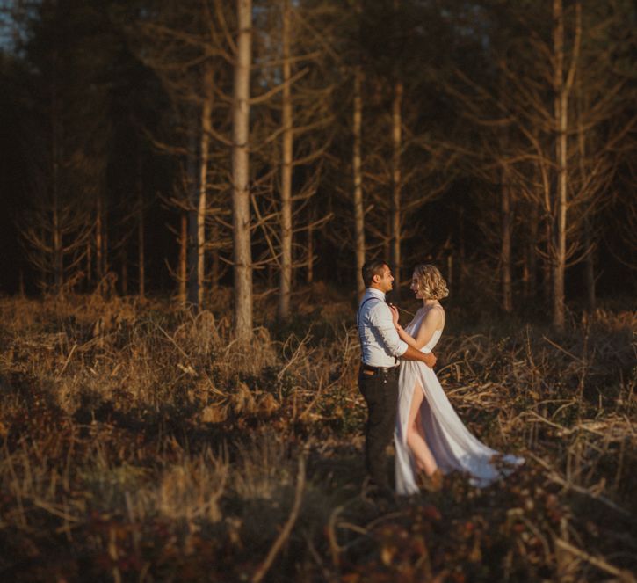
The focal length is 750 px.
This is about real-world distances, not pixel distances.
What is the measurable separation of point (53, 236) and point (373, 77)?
9.37 meters

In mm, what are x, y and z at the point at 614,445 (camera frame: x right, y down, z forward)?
(2530, 1314, 6375)

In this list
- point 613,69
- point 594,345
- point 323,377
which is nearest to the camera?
point 323,377

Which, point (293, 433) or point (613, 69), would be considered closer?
point (293, 433)

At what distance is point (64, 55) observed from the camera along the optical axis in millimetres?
20047

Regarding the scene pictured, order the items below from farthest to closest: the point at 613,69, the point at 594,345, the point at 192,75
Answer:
the point at 192,75, the point at 613,69, the point at 594,345

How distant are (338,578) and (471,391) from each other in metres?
4.43

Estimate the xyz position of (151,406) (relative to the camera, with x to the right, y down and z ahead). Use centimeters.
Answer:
(-164, 113, 734)

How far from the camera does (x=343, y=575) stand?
3986mm

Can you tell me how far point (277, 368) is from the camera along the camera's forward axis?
8445 mm

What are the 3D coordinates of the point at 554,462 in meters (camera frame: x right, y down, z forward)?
(1.83, 1.32, 5.77)

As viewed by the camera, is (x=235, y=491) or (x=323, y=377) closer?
(x=235, y=491)

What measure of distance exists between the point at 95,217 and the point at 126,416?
59.9 ft

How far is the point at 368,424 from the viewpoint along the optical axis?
5512 mm

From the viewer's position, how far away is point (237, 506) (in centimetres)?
495

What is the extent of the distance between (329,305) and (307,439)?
1223 cm

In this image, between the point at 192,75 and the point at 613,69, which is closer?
the point at 613,69

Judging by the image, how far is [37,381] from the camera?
7.97 meters

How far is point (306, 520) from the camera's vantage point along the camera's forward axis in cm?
471

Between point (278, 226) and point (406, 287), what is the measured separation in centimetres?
413

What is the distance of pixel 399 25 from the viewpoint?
1806 centimetres

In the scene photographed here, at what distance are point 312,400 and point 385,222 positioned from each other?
13259 mm

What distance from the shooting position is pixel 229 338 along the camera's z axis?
33.2 ft
